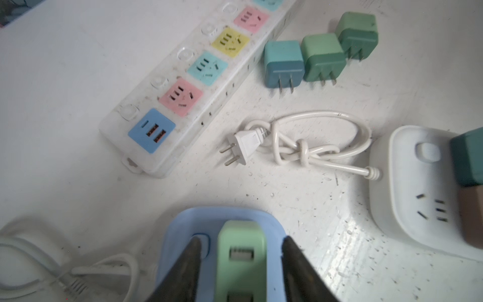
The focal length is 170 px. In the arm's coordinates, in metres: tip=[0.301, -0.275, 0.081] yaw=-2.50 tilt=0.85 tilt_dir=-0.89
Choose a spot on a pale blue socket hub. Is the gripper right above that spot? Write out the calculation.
Pale blue socket hub: pixel (150, 132)
Going straight down, the gripper lands at: (239, 245)
Gap right in the picture ~ -0.085 m
Gap up in the picture ~ 0.085 m
Picture right, in the arm's axes = (cos(yaw), sin(yaw)) = (cos(-2.50), sin(-2.50)) = (-0.801, -0.598)
Picture up, in the arm's axes = (-sin(yaw), cos(yaw)) = (0.598, -0.801)
Move = gap right * picture right + gap up * picture up = -0.085 * (-0.801, -0.598) + 0.085 * (0.598, -0.801) = (0.119, -0.017) m
Target = tip + move = (0.301, -0.275) + (0.119, -0.017) = (0.420, -0.292) m
Length of the move = sqrt(0.119**2 + (-0.017)**2) = 0.120 m
Lined up (within 0.02 m)? 0.120 >= 0.02, so no
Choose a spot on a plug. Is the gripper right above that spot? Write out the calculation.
Plug: pixel (356, 29)
Going straight down, the gripper lands at: (239, 245)
Gap right in the picture ~ 0.138 m
Gap up in the picture ~ 0.206 m
Picture right, in the arm's axes = (cos(yaw), sin(yaw)) = (cos(-2.50), sin(-2.50)) = (-0.801, -0.598)
Picture up, in the arm's axes = (-sin(yaw), cos(yaw)) = (0.598, -0.801)
Move = gap right * picture right + gap up * picture up = 0.138 * (-0.801, -0.598) + 0.206 * (0.598, -0.801) = (0.013, -0.248) m
Target = tip + move = (0.301, -0.275) + (0.013, -0.248) = (0.314, -0.523) m
Length of the move = sqrt(0.013**2 + (-0.248)**2) = 0.248 m
Lined up (within 0.02 m)? 0.248 >= 0.02, so no
